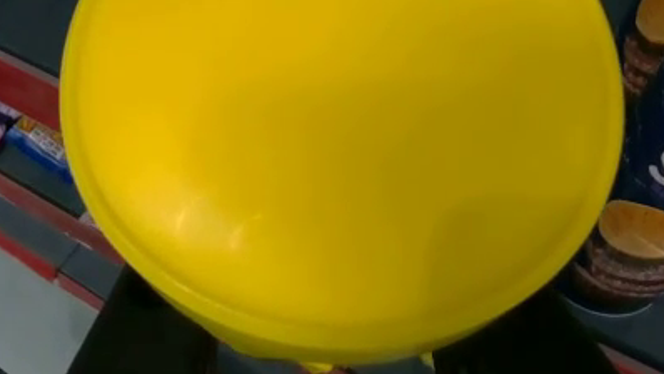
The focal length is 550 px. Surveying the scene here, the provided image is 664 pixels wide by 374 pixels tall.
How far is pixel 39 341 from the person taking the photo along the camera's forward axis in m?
1.140

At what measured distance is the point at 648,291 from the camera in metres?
0.267

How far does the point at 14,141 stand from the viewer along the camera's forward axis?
813 mm

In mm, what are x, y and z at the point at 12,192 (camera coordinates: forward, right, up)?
(810, -503, -10)

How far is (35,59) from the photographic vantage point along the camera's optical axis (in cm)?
38.3

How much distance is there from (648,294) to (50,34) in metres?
0.415

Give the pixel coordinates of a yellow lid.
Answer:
(341,114)

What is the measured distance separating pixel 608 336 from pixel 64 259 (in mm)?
1117

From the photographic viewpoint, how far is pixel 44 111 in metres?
0.388

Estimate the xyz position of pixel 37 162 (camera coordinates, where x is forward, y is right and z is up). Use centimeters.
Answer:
(80.0, -45.6, 3.7)

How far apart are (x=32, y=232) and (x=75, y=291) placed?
0.575 feet

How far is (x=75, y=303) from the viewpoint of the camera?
1.171 m

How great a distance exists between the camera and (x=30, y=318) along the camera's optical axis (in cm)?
115.9

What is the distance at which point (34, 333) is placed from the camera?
3.759 ft
